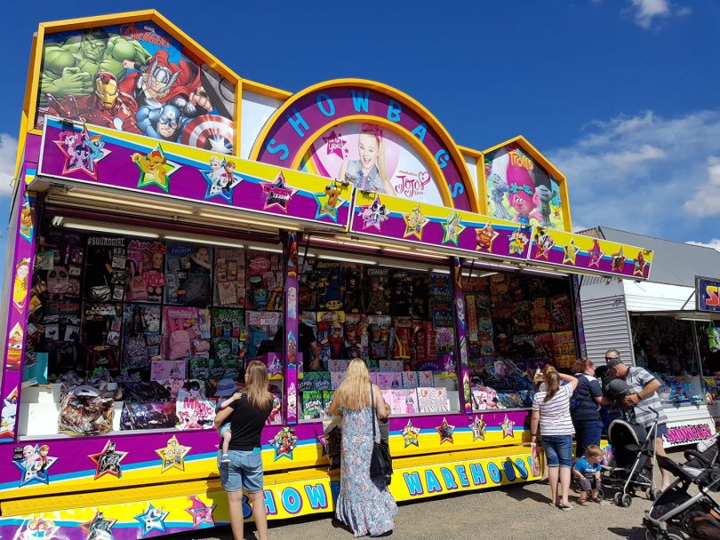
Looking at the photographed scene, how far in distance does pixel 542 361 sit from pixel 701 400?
4.06 m

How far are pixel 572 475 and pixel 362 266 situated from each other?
444 cm

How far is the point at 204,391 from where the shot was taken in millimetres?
7082

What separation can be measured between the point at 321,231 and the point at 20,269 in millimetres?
3101

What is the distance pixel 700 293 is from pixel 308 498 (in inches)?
360

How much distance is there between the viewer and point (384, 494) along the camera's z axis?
18.1ft

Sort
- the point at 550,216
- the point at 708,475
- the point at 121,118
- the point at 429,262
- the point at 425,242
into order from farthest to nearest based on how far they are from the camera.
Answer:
the point at 550,216 → the point at 429,262 → the point at 425,242 → the point at 121,118 → the point at 708,475

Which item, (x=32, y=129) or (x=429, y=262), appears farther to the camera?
(x=429, y=262)

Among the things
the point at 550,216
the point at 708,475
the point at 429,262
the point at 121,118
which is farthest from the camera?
the point at 550,216

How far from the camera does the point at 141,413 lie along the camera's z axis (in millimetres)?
5844

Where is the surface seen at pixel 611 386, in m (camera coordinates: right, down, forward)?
(3.23, 1.50, 6.92)

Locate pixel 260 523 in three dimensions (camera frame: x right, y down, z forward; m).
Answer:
(-0.89, 2.28, 4.82)

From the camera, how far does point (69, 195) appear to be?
17.5ft

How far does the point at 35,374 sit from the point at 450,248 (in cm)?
504

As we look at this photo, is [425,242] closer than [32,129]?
No

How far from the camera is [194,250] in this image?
7.58 m

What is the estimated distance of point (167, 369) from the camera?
707 centimetres

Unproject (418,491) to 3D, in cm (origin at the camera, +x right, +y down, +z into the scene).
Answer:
(70, 268, 649)

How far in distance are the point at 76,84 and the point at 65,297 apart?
2.59 metres

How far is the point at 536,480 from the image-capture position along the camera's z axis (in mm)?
7633

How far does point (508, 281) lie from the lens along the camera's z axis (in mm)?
10852

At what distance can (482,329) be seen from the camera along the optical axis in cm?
1078

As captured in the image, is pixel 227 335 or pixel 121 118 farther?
pixel 227 335
